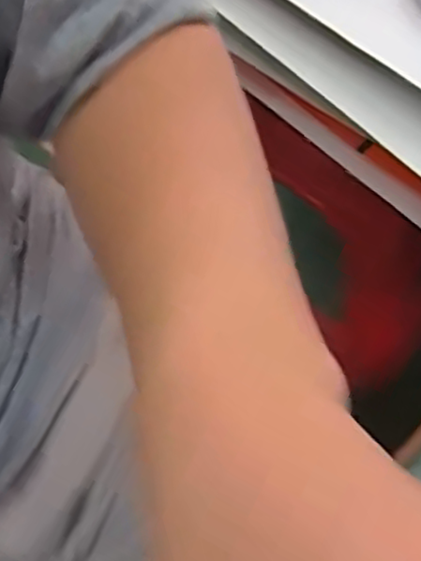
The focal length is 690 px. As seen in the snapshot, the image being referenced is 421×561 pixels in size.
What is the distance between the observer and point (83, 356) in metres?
0.47

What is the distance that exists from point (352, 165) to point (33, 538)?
356 mm

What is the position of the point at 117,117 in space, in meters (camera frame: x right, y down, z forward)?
(-0.036, -0.063, 0.269)

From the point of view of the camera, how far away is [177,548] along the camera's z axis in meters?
0.15

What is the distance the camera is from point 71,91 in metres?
0.29

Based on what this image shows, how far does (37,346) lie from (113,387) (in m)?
0.06

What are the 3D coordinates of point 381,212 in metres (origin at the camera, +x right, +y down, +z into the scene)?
(0.138, -0.055, 0.547)

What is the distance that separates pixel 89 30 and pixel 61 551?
312 mm

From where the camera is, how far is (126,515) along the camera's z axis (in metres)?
0.45

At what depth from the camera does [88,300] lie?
469 mm

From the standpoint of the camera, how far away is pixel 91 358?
46.8 centimetres

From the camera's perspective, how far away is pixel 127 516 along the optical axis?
17.70 inches

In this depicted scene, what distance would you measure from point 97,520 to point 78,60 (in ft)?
0.95

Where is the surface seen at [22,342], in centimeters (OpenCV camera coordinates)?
(-11.1, 3.7, 42.0)

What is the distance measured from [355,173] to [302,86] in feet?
0.30

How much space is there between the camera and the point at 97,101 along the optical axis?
0.28 m

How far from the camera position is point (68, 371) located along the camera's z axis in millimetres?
465
